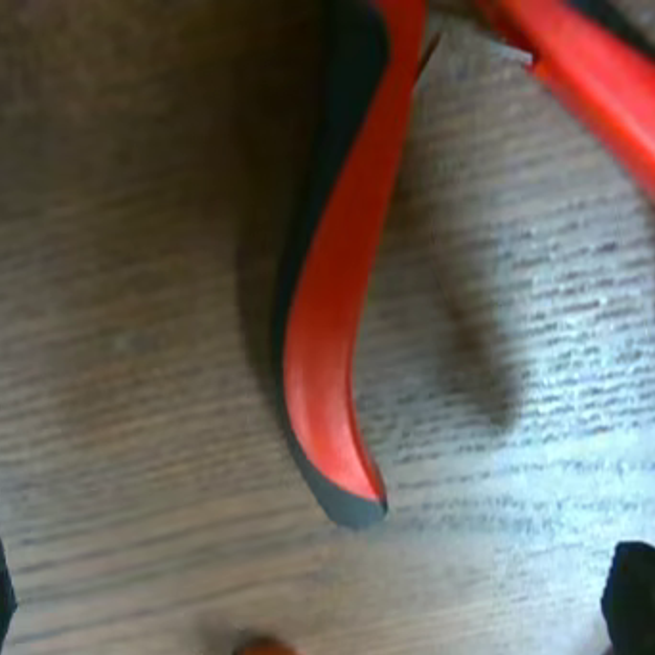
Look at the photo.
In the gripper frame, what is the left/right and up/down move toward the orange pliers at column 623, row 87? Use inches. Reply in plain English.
It's 1.5in right and 2.7in up in the gripper's frame.
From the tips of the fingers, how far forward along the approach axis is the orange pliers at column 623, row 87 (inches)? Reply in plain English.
0.2in in the pointing direction.
